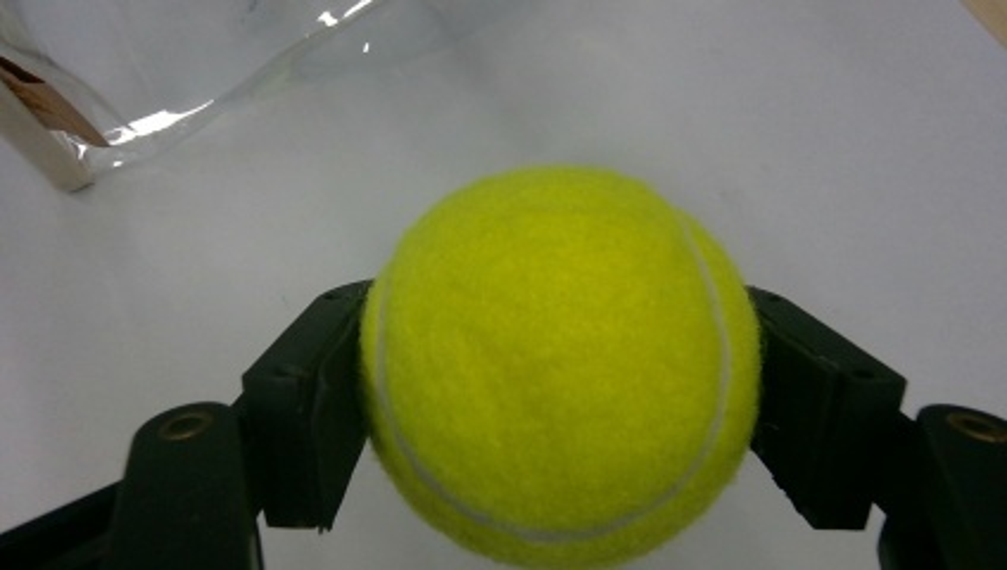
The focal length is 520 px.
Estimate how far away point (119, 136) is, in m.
0.19
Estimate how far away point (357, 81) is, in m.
0.20
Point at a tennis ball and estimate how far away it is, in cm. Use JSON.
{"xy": [561, 336], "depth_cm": 6.8}
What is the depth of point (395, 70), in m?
0.20
